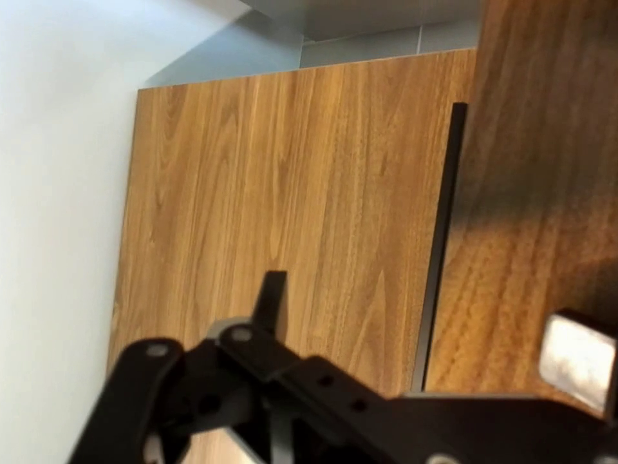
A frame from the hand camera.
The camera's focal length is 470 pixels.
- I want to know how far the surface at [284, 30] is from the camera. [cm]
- About 93 centimeters.
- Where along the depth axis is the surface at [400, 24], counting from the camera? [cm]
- About 79 centimeters.
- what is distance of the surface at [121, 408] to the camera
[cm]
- About 9 centimeters.
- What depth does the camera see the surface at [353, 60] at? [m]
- About 0.88 meters.
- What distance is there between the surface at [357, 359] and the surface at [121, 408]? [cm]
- About 36 centimeters.
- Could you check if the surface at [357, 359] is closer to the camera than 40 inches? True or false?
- True.
